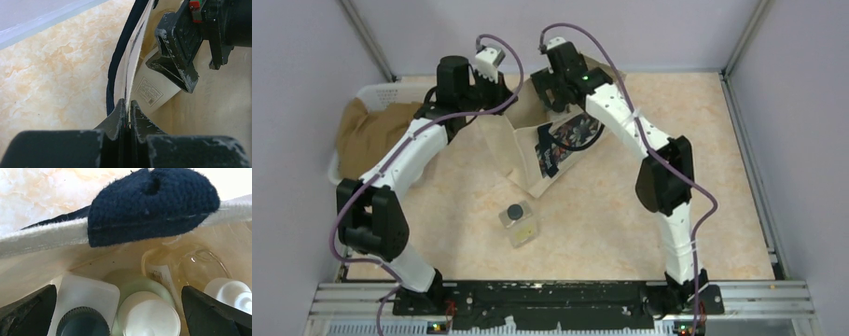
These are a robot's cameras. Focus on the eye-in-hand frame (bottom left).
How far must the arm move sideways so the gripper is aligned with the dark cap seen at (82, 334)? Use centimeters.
Left: 2.6 cm
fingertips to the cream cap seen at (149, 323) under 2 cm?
No
